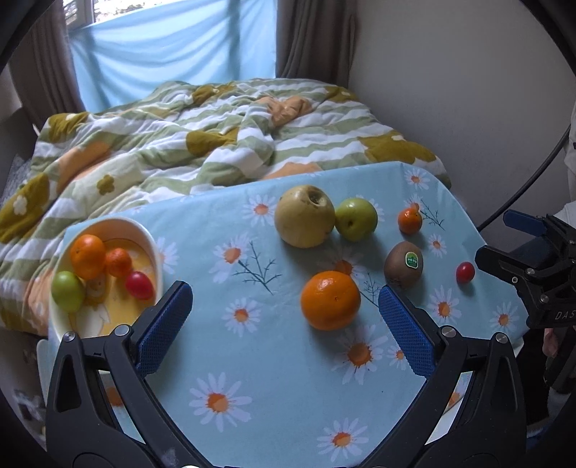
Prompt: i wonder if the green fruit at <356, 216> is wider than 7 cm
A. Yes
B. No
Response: B.

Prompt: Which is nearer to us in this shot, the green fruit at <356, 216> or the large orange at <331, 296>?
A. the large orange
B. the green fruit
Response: A.

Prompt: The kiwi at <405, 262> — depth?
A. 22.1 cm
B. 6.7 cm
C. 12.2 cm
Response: A.

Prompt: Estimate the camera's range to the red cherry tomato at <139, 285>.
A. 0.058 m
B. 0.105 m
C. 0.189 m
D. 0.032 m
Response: C.

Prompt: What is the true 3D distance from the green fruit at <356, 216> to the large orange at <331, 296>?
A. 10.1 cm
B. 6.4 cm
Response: A.

